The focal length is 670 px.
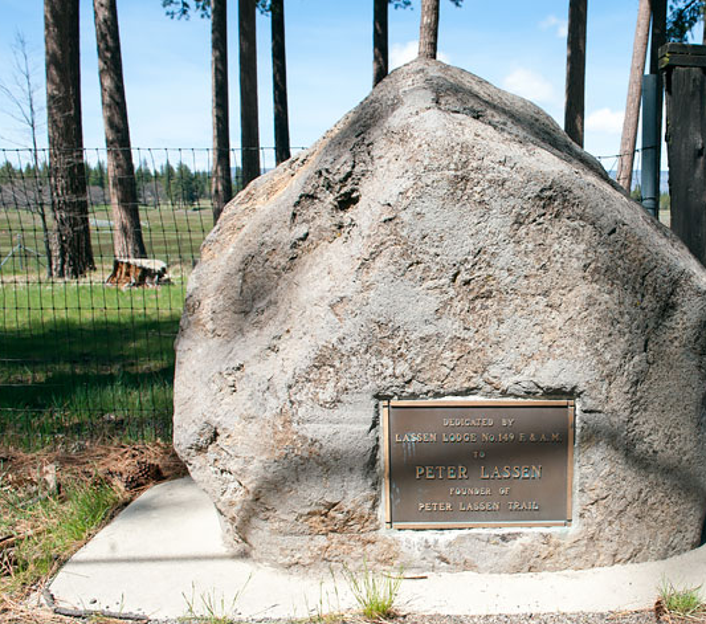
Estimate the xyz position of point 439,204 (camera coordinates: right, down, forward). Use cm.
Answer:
(33, -42, 259)

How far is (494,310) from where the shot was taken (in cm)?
262

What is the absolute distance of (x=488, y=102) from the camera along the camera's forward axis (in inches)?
121

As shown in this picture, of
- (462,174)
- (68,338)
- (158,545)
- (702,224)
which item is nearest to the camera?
(462,174)

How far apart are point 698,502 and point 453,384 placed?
1186mm

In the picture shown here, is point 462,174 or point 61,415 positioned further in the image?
point 61,415

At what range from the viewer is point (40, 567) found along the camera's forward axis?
2957 millimetres

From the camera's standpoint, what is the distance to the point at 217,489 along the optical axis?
285 cm

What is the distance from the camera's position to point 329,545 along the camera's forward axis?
2764mm

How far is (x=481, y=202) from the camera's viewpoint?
2587 millimetres

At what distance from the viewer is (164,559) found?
2.94 m

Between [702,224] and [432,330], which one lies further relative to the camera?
[702,224]

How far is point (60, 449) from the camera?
14.5 feet

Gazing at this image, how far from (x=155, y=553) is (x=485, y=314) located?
5.88 ft

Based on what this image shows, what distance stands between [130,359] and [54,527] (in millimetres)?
3604

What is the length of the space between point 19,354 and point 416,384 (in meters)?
5.59

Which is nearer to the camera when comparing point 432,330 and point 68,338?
point 432,330

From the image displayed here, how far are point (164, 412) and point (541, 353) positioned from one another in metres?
3.27

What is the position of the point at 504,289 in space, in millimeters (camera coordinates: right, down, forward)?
(588, -88, 2611)

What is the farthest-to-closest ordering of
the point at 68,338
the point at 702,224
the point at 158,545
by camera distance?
1. the point at 68,338
2. the point at 702,224
3. the point at 158,545

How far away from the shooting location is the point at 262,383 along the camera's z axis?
2.74 meters

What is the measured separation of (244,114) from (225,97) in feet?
5.48

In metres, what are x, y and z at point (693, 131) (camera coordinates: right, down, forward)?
(1.87, -0.99, 3.68)
